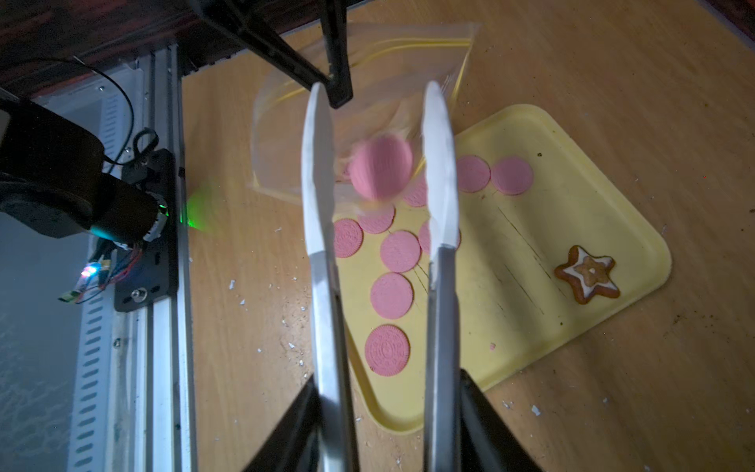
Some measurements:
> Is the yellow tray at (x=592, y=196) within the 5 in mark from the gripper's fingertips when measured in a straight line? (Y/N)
N
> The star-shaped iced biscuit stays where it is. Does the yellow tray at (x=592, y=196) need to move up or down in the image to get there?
down
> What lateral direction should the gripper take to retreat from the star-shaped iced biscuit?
left
